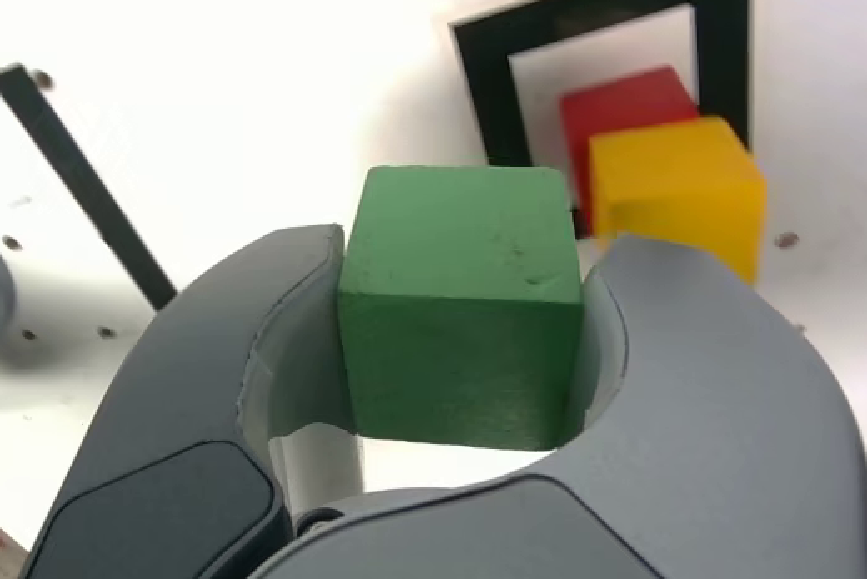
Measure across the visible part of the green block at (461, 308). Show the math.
Actual span ≈ 5.2 cm
Opposite edges: (461, 167), (461, 444)
Span in the image = 444 − 167 = 277 px
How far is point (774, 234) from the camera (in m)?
0.271
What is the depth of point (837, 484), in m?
0.059
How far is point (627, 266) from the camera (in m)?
0.091
